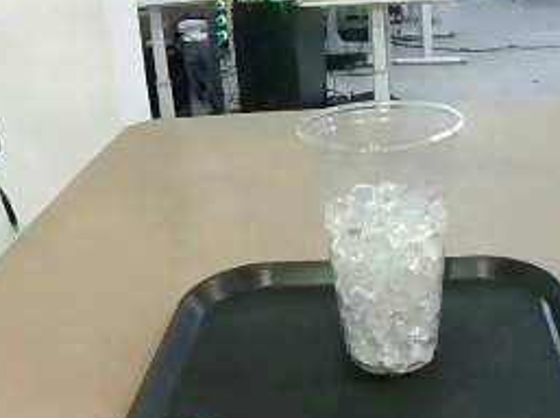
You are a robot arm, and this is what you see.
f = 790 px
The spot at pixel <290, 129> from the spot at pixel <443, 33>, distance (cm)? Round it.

457

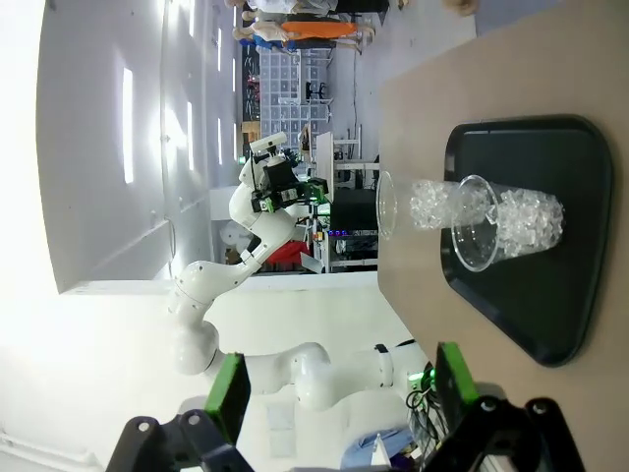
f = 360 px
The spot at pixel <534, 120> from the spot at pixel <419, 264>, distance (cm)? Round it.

51

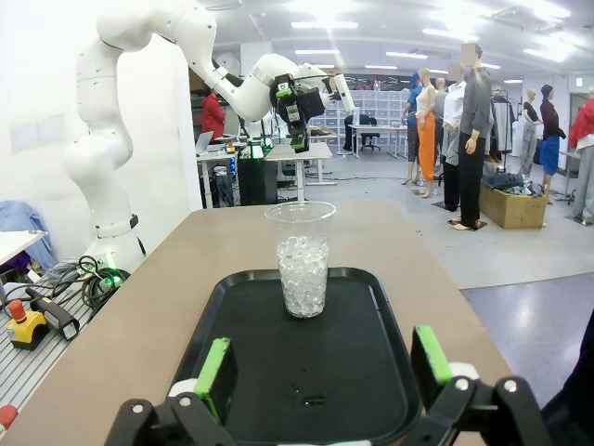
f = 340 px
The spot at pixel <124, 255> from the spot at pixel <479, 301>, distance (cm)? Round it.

202

